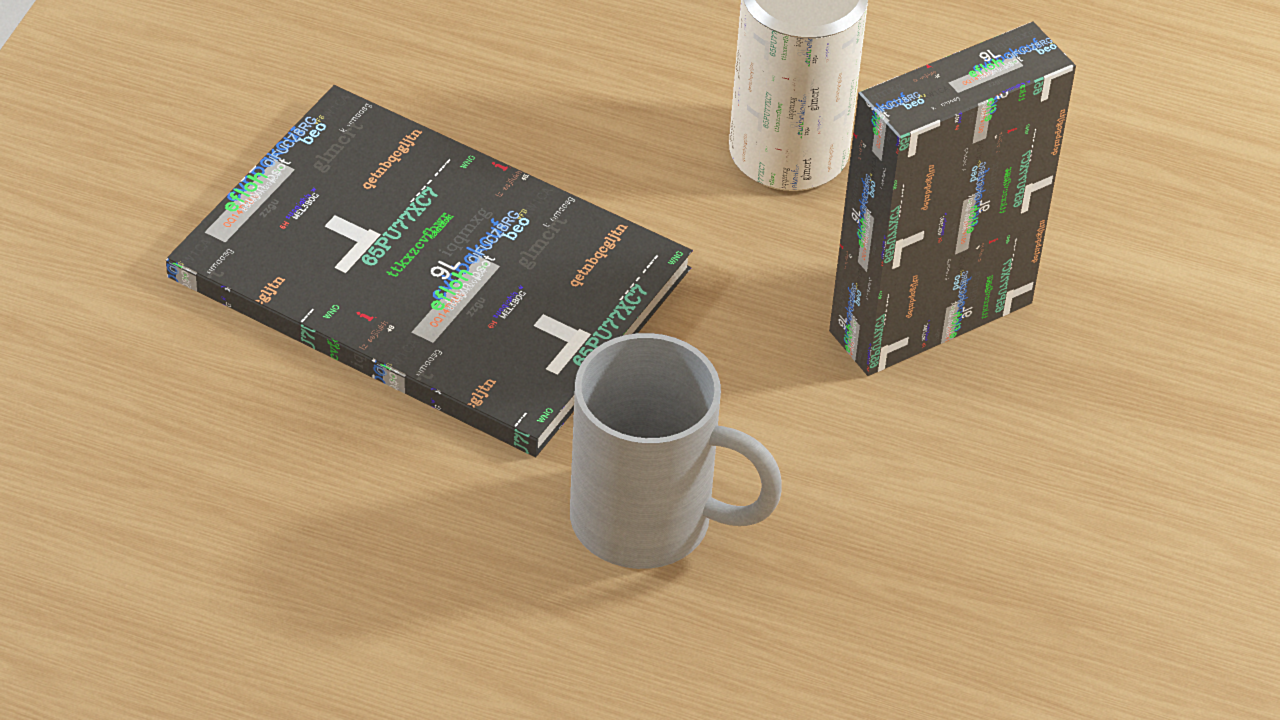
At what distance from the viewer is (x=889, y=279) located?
1768mm

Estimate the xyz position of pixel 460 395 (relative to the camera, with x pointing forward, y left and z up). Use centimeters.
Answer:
(178.2, 9.1, -1.8)

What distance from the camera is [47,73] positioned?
76.55 inches

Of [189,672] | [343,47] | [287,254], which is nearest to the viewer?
[189,672]

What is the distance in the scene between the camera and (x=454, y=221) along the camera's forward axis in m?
1.862

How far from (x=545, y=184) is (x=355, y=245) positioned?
0.363 ft

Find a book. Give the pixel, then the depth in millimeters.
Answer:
[429,266], 1840 millimeters

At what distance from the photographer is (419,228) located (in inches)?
73.14

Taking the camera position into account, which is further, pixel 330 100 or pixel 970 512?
pixel 330 100

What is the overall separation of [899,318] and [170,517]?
384 millimetres

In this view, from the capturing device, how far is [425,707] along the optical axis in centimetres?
167.0

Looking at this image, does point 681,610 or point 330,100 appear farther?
point 330,100

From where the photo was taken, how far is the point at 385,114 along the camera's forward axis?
1.914m

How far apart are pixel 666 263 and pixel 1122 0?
1.154ft

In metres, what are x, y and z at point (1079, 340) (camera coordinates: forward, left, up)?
(1.844, -0.231, 0.010)

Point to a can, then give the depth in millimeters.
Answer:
(795,90), 1846 millimeters

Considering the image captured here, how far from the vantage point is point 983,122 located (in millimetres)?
1719

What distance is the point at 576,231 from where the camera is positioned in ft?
6.106

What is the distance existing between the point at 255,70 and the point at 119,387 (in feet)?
0.793
